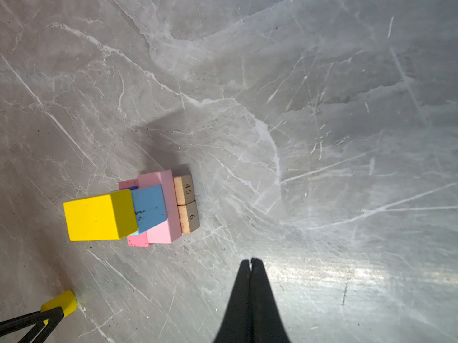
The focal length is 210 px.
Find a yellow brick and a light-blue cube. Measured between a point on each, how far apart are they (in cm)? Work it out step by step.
Yellow brick: at (95, 217), depth ≈ 14.9 cm
Light-blue cube: at (150, 205), depth ≈ 16.9 cm
Gap in the image plane ≈ 3.0 cm
Depth gap = 16.9 − 14.9 = 2.0 cm
Distance = √(gap in the image plane² + depth gap²) = √(3.0² + 2.0²) = 3.6 cm
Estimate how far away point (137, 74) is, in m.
0.23
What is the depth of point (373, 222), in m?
0.14
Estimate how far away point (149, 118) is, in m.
0.22
